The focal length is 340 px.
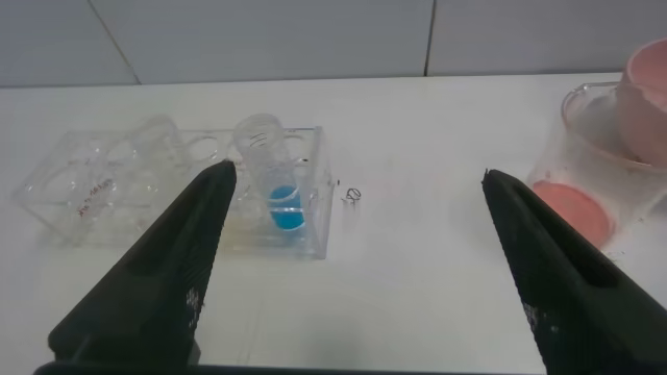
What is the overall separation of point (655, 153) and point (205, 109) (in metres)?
0.463

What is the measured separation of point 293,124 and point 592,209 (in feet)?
1.000

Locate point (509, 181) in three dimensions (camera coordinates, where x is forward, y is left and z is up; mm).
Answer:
(107, -57, 3)

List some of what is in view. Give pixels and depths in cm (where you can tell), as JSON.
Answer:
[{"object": "pink bowl", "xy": [649, 89]}, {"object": "rack", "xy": [311, 238], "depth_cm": 28.8}, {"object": "container", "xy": [586, 171], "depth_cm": 28.2}]

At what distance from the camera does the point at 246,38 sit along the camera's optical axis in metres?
0.415

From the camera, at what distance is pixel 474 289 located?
0.255m

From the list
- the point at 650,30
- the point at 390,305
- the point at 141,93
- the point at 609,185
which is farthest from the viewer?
the point at 141,93

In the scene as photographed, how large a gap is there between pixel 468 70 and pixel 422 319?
317 mm

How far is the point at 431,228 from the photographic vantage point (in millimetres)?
292

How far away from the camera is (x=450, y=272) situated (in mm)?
265

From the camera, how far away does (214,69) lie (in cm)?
45.4

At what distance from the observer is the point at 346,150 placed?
14.26 inches

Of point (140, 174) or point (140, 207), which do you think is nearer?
point (140, 207)

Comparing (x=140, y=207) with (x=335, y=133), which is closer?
(x=140, y=207)

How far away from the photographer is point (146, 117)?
1.463ft

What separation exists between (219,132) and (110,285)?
1.169 feet

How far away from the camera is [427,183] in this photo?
1.060 feet

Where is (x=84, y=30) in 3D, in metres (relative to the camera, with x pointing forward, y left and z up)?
(0.430, 0.316, 0.206)
